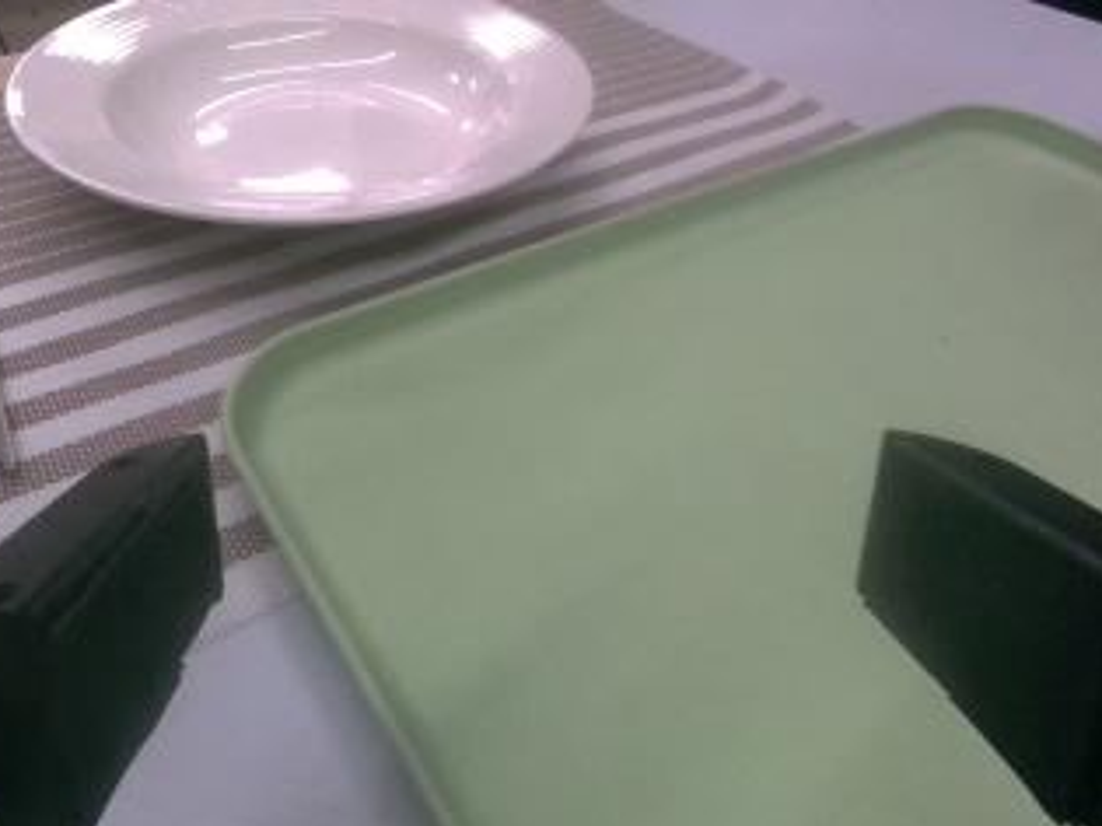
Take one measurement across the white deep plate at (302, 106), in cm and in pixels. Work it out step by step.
Real size ≈ 19.8 cm
Opposite edges: (8, 113), (589, 113)
Apparent size = 589 - 8 = 581 px
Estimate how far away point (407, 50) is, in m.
0.338
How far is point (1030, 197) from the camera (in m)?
0.313
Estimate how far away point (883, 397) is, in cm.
22.5
